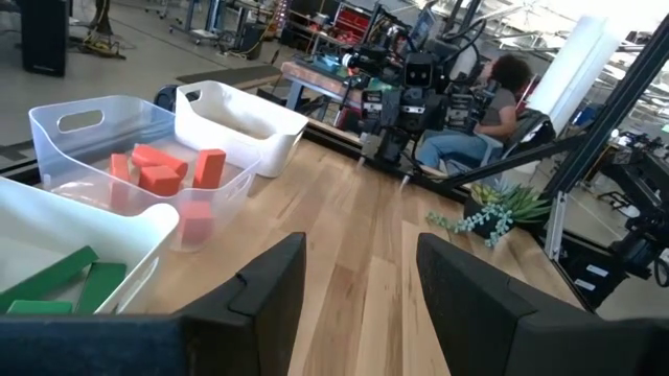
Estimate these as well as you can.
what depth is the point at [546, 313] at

About 0.060 metres

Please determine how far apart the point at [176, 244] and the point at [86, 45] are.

About 3.888 metres

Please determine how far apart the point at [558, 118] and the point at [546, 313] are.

About 4.012 metres

